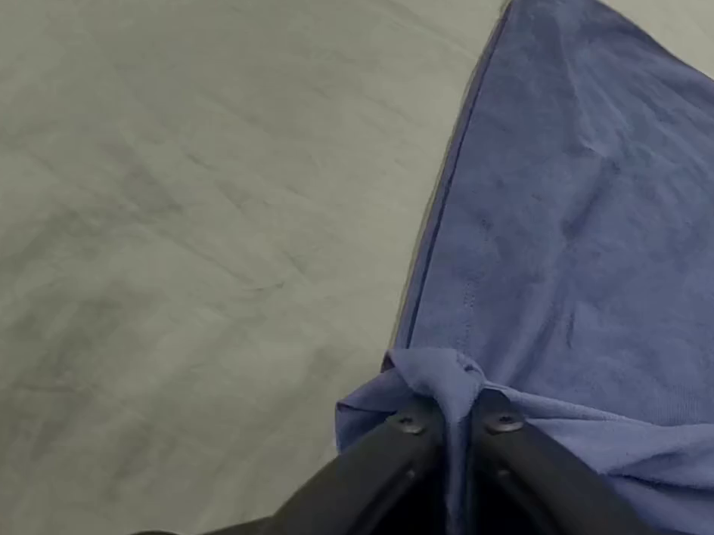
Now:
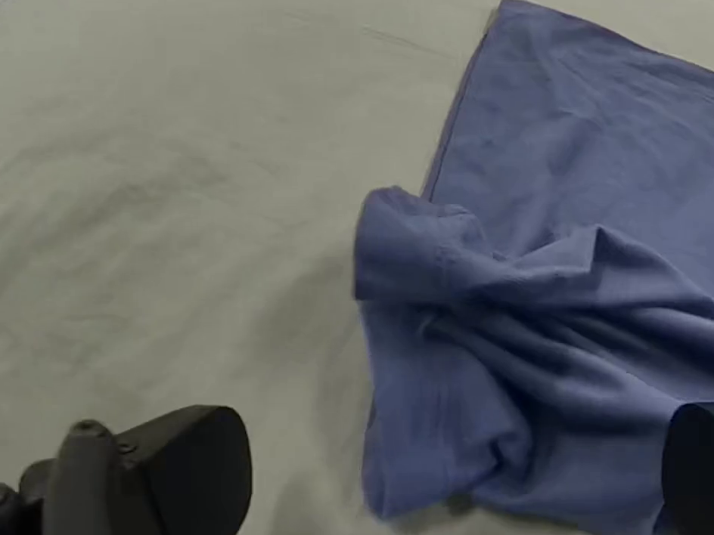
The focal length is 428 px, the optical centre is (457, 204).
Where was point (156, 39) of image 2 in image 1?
out of view
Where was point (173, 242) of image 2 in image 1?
[124, 301]
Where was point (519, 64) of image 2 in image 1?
[541, 65]
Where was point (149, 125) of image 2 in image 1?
[89, 114]
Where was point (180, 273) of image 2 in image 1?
[137, 344]
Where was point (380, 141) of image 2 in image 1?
[371, 169]
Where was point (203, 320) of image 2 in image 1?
[171, 407]
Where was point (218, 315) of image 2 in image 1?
[187, 403]
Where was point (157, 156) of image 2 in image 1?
[98, 166]
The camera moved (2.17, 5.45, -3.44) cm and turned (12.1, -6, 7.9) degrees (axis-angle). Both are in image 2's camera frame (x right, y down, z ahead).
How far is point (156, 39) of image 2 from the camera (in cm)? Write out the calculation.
Same point in image 1: out of view, so can't triangulate
Estimated depth: about 23.8 cm
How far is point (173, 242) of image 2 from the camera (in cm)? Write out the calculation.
Same point in image 1: (124, 301)
Lens distortion: too large to triangulate
Estimated depth: about 14.6 cm
